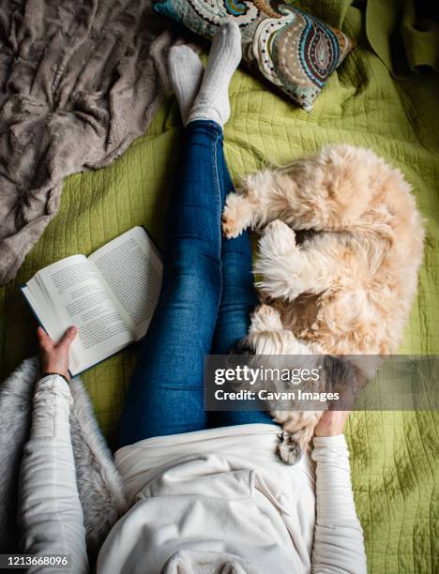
What is the distance between the camera and the open book seen at (98, 296), in cm? Digits only.
135
Give the range difference of the white sock seen at (219, 76) relative to the blue jeans seen at (193, 303). (in cm) Digits only.
24
Depth of the surface at (245, 258) from the viewer, in cm? Digits only.
139
